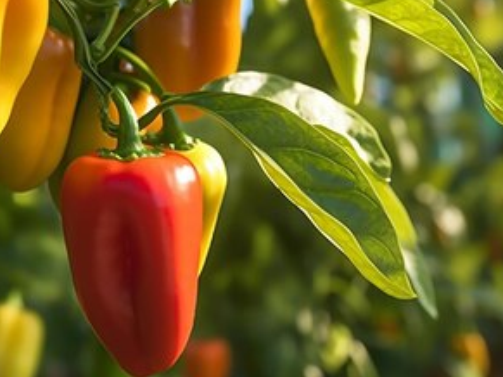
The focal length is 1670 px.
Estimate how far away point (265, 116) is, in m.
0.655
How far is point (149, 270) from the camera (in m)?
0.668
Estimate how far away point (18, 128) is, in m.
0.707
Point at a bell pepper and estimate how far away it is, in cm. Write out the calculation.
Position in the image: (135, 248)
Opposite edges: (118, 92), (146, 376)
Size in the image = √((146 - 118)² + (376 - 92)²) = 285 px
Actual size ≈ 11.5 cm
Distance = focal length · actual size / size in the image = 1670 · 11.5 / 285 = 67.4 cm
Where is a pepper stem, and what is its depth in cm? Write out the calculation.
Position in the image: (127, 128)
Opposite edges: (118, 87), (133, 158)
Size in the image = √((133 - 118)² + (158 - 87)²) = 73 px
Actual size ≈ 2.9 cm
Distance = focal length · actual size / size in the image = 1670 · 2.9 / 73 = 66.3 cm
